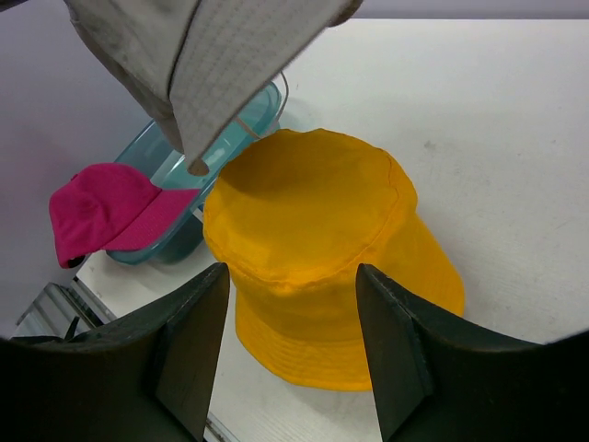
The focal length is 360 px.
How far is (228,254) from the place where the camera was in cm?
24.8

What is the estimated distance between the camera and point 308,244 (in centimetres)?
22.7

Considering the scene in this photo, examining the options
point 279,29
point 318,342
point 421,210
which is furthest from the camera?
point 421,210

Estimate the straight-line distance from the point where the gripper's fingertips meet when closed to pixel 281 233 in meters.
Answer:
0.085

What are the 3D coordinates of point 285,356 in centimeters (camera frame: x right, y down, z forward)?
(-0.6, 11.3, 29.8)

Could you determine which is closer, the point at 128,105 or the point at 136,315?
the point at 136,315

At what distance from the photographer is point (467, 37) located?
1.862 feet

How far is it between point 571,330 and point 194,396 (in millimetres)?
371

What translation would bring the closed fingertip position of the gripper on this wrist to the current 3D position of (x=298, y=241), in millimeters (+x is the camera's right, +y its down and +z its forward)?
(7, -5, 80)

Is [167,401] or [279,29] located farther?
[279,29]

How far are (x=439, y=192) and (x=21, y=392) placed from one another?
0.469 m

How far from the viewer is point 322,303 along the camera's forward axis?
0.236 metres

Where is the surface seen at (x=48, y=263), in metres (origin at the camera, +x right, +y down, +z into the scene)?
(-0.458, 0.083, 0.672)

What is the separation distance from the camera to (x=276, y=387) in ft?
1.362

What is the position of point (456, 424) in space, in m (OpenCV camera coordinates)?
(0.028, 0.035, 0.061)

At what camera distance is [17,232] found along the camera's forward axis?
24.32 inches

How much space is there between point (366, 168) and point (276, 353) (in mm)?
170

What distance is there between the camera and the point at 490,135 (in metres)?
0.466

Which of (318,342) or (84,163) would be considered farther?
(84,163)

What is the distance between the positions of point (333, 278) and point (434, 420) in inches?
6.08

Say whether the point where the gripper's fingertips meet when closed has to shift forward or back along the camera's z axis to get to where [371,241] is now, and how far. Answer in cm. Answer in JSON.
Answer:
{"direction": "forward", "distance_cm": 7.7}

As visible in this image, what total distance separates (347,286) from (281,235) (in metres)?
0.053

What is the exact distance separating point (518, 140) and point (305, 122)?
32.1 centimetres

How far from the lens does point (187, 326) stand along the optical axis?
0.309ft

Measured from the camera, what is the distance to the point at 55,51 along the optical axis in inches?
22.57

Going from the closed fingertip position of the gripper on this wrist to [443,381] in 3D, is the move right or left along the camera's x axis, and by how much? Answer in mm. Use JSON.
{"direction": "right", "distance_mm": 29}

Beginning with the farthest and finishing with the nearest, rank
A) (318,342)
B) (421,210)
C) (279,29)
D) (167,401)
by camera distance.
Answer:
(421,210), (318,342), (279,29), (167,401)
